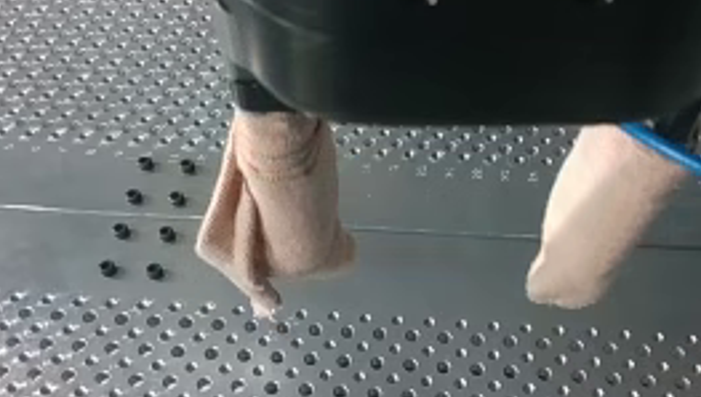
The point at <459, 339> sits 49.3 cm from the camera.
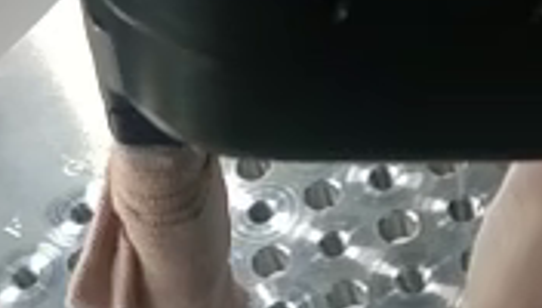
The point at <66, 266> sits 21.4 cm from the camera.
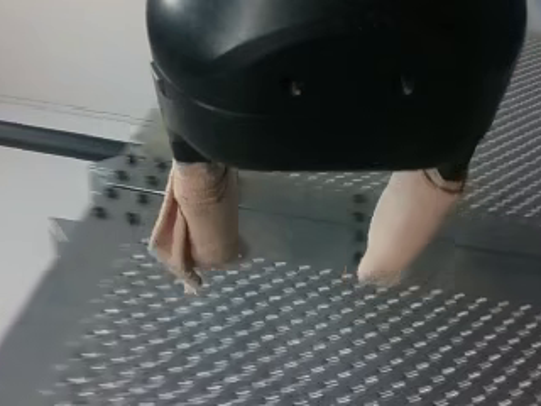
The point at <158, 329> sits 38.3 cm from the camera.
